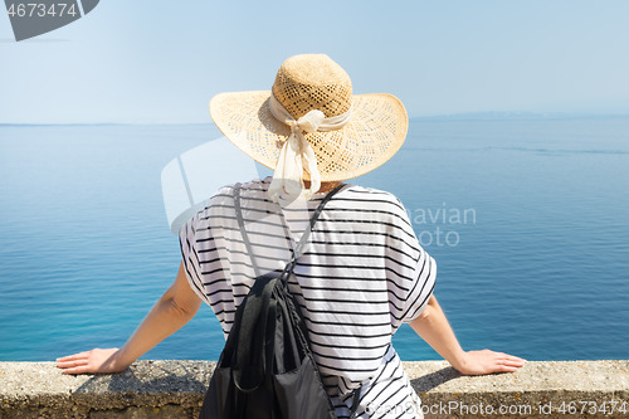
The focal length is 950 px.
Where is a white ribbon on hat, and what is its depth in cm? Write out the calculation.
Location: (300, 150)
Opposite edges: (276, 201), (312, 110)
Size in pixels = sqrt((312 - 276)**2 + (201 - 110)**2) = 98 px
Actual size ~ 20.2 cm
Depth = focal length * actual size / size in pixels = 950 * 20.2 / 98 = 195.8 cm
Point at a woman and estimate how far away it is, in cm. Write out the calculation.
Location: (337, 254)
Opposite edges: (262, 92), (375, 417)
Size in pixels = sqrt((375 - 262)**2 + (417 - 92)**2) = 344 px
Actual size ~ 71.7 cm
Depth = focal length * actual size / size in pixels = 950 * 71.7 / 344 = 198.0 cm
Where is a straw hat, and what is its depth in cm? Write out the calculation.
Location: (303, 102)
Opposite edges: (210, 107), (406, 130)
Size in pixels = sqrt((406 - 210)**2 + (130 - 107)**2) = 197 px
Actual size ~ 42.0 cm
Depth = focal length * actual size / size in pixels = 950 * 42.0 / 197 = 202.5 cm
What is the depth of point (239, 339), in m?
1.833
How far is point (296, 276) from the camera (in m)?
1.928
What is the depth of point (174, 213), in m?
2.186
